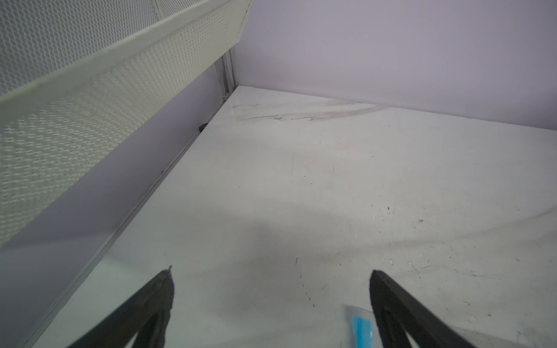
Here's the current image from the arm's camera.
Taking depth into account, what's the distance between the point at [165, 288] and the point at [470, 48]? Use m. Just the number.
0.480
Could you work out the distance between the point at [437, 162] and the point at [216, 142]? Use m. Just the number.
0.335
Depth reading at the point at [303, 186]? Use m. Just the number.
0.264
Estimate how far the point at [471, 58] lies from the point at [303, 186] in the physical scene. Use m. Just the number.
0.342
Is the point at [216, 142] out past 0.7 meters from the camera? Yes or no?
No.
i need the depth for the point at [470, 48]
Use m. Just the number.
0.308
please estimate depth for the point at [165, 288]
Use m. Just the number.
0.088
